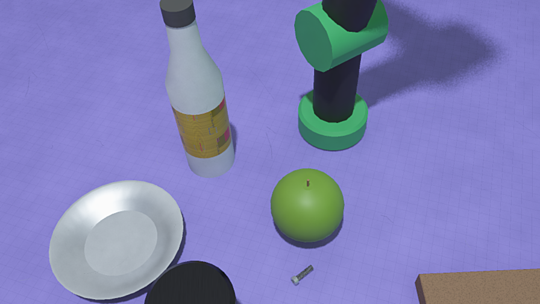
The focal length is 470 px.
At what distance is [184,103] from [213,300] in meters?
0.20

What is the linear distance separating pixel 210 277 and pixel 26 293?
0.798 feet

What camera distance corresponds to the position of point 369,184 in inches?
22.36

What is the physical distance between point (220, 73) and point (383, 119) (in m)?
0.25

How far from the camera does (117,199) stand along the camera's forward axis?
55.6 centimetres

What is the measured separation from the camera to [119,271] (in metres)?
0.51

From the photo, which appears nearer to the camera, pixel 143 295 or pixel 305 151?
pixel 143 295

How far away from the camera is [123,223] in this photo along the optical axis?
1.784 ft

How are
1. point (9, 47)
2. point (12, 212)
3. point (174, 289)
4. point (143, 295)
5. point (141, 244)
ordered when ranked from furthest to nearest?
point (9, 47) > point (12, 212) > point (141, 244) > point (143, 295) > point (174, 289)

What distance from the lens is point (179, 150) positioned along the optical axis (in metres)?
0.61

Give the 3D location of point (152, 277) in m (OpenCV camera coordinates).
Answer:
(-0.121, 0.129, 0.485)

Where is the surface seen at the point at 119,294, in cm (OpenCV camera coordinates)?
(-15.2, 14.3, 47.5)

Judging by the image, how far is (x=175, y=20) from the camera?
42.0cm

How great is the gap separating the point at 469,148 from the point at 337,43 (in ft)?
0.81

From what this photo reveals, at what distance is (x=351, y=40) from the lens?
0.48 m

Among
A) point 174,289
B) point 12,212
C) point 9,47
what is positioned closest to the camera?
point 174,289

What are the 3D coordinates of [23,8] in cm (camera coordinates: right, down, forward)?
(-43.6, -25.4, 82.9)

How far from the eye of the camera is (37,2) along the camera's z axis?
2.753 ft

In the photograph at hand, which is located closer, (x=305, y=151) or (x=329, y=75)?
(x=329, y=75)

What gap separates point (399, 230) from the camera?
52.8 centimetres

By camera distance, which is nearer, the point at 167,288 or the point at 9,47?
the point at 167,288

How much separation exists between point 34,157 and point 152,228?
206 millimetres

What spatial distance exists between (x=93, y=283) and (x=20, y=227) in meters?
0.13
